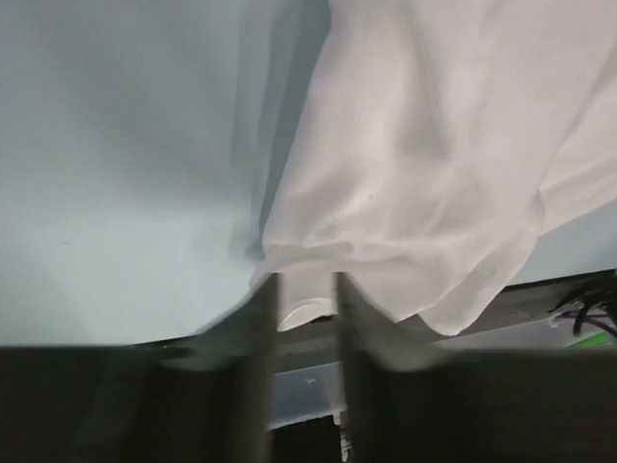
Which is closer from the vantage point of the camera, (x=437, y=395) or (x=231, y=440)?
(x=437, y=395)

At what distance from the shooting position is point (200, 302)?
0.746 ft

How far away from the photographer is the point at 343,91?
10.6 centimetres

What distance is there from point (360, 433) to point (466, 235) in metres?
0.116

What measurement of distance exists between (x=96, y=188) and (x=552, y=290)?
435mm

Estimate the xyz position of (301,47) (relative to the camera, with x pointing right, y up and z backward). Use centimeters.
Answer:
(-0.2, 5.2, -10.8)

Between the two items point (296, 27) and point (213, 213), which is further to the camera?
point (213, 213)

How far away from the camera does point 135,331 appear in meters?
0.239

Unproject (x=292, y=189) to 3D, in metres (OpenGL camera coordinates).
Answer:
(-0.005, 0.014, -0.132)

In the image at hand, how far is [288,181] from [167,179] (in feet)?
0.149

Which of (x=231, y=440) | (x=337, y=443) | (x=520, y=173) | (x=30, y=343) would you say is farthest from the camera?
(x=337, y=443)

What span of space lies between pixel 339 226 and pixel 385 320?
0.063 meters

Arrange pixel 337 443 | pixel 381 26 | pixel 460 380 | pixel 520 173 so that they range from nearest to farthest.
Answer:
pixel 460 380 → pixel 381 26 → pixel 520 173 → pixel 337 443

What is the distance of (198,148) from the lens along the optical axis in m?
0.130

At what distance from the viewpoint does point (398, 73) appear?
0.352ft

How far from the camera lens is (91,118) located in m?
0.111

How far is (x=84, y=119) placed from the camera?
0.364 feet

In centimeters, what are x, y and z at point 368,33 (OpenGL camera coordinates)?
(1.5, 5.0, -9.6)

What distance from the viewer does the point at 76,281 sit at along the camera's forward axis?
0.178 m

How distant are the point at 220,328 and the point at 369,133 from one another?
75 millimetres

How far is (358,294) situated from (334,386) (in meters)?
0.463

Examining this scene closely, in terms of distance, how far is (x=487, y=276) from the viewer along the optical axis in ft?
0.638

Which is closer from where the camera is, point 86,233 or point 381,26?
point 381,26
